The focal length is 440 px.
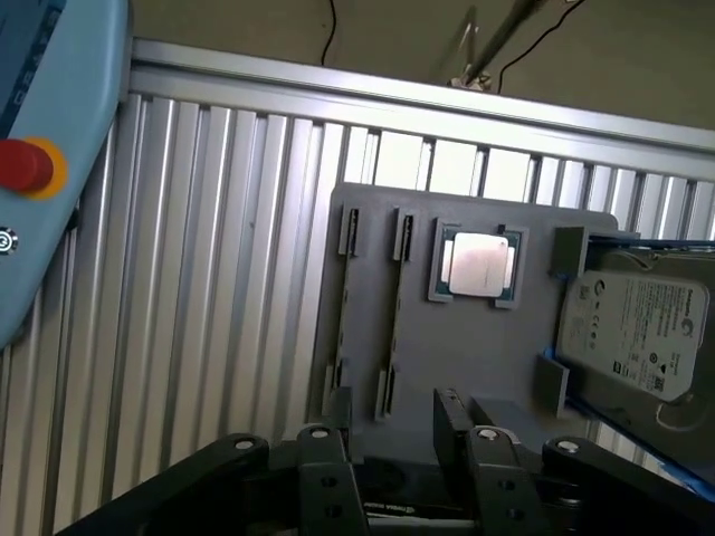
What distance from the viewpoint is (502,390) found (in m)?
0.323

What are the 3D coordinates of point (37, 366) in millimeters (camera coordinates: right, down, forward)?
(-231, 68, 315)

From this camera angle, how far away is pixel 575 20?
114.3 centimetres

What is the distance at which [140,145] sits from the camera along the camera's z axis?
312 millimetres

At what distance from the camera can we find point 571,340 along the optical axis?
29.7 cm

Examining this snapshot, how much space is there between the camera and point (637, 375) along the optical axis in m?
0.234

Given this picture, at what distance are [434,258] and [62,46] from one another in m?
0.264

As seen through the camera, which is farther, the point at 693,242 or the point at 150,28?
the point at 150,28

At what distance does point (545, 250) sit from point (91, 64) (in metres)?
0.320

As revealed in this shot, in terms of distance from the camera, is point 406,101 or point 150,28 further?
point 150,28

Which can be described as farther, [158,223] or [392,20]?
[392,20]

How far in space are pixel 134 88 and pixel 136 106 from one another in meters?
0.012

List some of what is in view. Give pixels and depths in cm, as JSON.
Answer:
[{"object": "grey holder", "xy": [493, 359], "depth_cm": 32.1}, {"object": "processor chip", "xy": [478, 264], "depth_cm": 30.2}]

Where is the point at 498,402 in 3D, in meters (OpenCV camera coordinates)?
(0.103, 0.094, 0.316)

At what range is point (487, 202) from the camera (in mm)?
314

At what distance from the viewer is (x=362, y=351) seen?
317mm

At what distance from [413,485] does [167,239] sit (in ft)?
0.768

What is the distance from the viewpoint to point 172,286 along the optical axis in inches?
12.45
